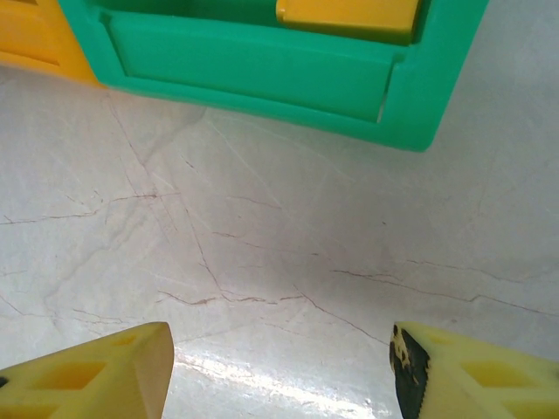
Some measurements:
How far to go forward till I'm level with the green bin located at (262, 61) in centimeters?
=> Roughly 4.3 centimeters ahead of the tips.
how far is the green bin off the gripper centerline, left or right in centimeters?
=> About 0.6 centimeters to the left.
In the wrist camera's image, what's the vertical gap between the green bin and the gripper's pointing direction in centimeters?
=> Go 6.7 centimeters up.
